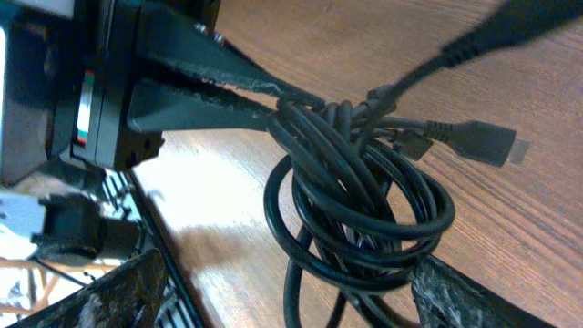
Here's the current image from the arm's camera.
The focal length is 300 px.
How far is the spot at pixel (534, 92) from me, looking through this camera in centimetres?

27.5 cm

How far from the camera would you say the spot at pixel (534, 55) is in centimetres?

28.5 cm

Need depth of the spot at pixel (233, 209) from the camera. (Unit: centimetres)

43.0 cm

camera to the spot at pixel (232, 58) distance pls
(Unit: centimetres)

12.0 cm

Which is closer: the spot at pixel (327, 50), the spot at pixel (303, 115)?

The spot at pixel (303, 115)

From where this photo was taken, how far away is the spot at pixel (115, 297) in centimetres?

6.6 cm

